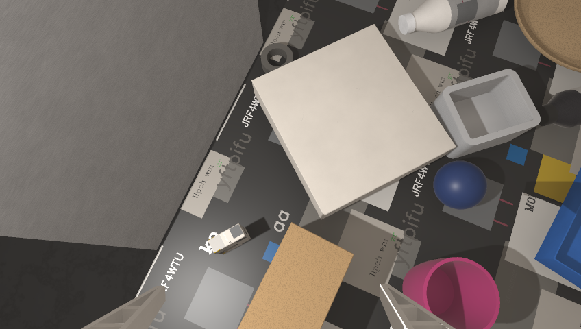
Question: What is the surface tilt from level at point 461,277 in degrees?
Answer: 85

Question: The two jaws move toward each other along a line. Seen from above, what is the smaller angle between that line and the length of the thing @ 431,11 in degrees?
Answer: 19

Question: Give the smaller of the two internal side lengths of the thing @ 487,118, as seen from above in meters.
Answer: 0.071

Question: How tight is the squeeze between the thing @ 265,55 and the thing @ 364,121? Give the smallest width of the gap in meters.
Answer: 0.008

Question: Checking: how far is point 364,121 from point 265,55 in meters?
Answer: 0.190

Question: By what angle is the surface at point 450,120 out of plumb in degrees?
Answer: 1

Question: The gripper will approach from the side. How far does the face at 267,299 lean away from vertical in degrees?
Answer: 90

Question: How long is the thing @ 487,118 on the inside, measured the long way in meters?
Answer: 0.094

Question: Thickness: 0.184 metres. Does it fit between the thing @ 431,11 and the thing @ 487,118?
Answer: No.

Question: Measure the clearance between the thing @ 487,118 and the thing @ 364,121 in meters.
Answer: 0.005

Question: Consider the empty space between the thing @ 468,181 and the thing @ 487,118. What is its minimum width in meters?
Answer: 0.015

